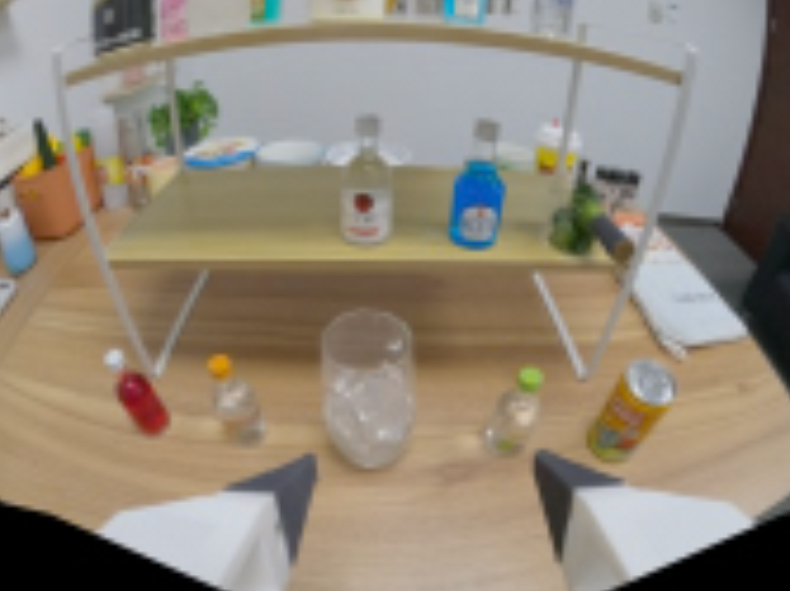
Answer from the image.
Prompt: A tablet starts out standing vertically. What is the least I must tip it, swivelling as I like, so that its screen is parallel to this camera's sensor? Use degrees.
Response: approx. 39°

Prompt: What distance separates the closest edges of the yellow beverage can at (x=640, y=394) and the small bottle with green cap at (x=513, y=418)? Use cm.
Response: approx. 6 cm

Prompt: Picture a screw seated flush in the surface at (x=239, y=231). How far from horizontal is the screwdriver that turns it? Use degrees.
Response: approx. 89°

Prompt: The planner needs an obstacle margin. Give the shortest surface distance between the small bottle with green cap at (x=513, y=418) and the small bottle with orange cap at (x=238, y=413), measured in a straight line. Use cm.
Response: approx. 19 cm

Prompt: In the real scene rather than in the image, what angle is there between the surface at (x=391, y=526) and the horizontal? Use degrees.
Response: approx. 0°

